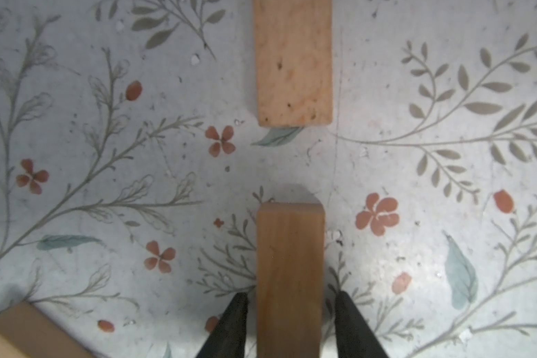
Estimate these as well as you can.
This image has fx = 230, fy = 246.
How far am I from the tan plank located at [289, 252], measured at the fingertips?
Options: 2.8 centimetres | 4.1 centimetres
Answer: 2.8 centimetres
